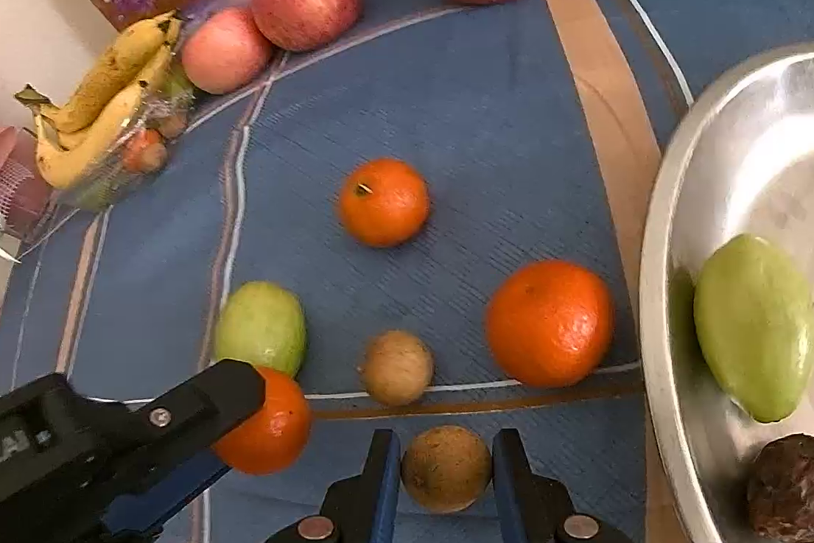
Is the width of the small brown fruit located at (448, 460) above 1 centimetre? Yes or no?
yes
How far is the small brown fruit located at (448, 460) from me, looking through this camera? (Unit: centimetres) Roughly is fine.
12 centimetres
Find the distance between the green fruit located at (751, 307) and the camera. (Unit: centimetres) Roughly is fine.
10 centimetres
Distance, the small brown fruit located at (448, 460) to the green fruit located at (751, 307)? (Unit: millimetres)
92 millimetres
